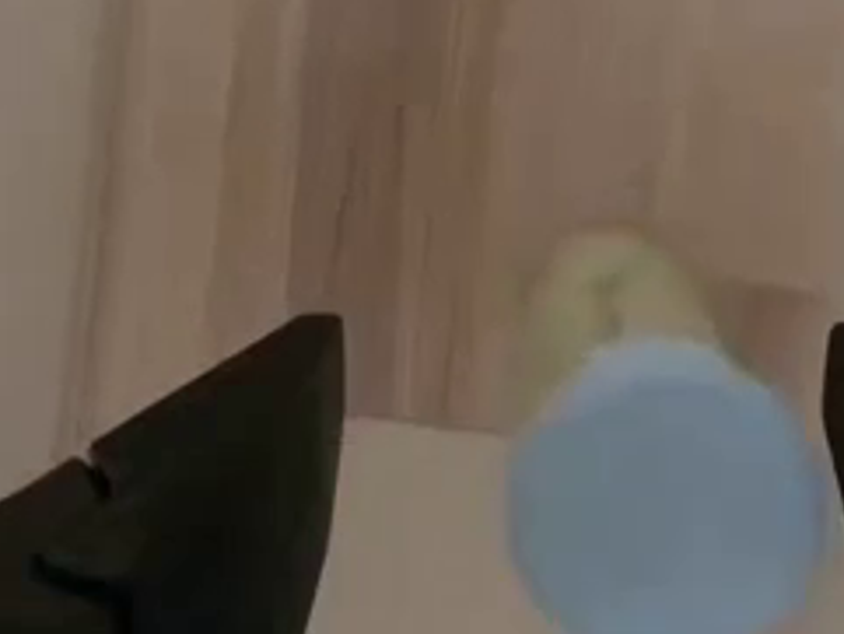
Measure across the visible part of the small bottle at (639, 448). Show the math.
Real size ≈ 2.4 cm
Endpoints: (521, 441), (818, 459)
Size in pixels = sqrt((818 - 521)^2 + (459 - 441)^2) = 298 px
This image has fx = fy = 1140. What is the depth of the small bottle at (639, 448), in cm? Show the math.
Depth = focal length * real size / size in pixels = 1140 * 2.4 / 298 = 9.2 cm
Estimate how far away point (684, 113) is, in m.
0.149
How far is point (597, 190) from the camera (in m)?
0.151
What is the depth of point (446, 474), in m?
0.159
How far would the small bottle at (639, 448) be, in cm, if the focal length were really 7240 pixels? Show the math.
Depth = focal length * real size / size in pixels = 7240 * 2.4 / 298 = 58.3 cm
